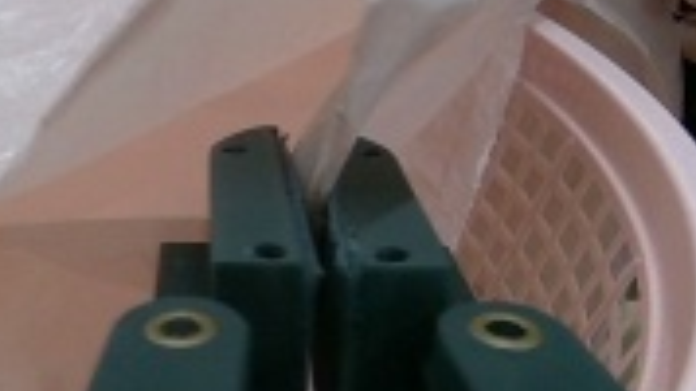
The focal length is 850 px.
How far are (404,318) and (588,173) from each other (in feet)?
0.476

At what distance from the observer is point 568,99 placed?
0.756 feet

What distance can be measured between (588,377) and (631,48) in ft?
0.754

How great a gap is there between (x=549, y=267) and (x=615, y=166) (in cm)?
3.5

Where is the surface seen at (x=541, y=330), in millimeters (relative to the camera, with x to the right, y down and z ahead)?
(17, 12, 79)

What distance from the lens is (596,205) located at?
21.7 centimetres

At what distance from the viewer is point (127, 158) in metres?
0.141

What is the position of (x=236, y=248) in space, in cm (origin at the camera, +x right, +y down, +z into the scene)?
(-1.2, 0.6, 8.8)

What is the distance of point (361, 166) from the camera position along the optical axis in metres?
0.112

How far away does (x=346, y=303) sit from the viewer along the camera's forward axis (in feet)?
0.280

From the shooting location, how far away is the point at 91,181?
0.144 m

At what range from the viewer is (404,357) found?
8.5 centimetres

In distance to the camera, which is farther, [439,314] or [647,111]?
[647,111]

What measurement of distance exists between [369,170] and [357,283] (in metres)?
0.028

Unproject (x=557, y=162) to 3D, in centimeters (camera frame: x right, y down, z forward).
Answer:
(5.4, -0.9, 23.0)

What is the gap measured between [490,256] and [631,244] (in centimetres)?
6.3

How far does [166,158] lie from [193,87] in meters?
0.014

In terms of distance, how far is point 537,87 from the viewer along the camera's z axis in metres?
0.241

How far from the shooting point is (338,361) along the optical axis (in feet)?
0.283
